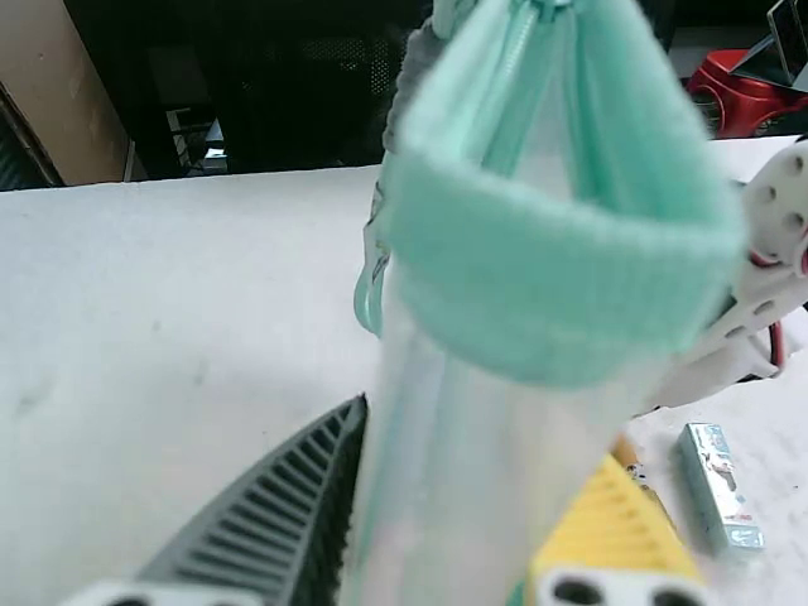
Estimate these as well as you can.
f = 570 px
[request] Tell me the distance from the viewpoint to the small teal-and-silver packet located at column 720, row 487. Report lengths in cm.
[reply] About 24.3 centimeters
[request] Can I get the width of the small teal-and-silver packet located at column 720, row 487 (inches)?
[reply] About 0.7 inches
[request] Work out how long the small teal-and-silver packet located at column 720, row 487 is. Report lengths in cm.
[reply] About 5.7 centimeters
